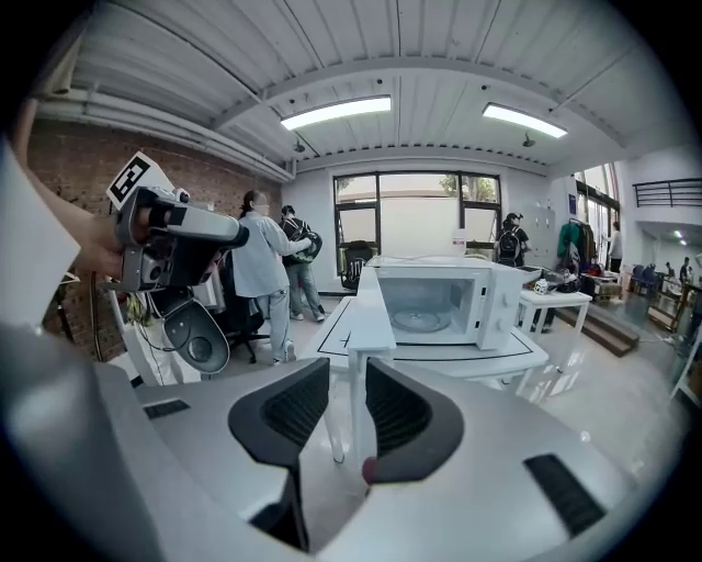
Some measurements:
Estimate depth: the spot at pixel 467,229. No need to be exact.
10ft
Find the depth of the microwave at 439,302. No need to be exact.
2ft
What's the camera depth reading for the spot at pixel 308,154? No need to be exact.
9ft
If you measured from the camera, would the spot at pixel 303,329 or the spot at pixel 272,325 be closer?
the spot at pixel 272,325
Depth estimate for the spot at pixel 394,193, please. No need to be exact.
10ft
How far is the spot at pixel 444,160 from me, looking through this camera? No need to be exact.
8ft
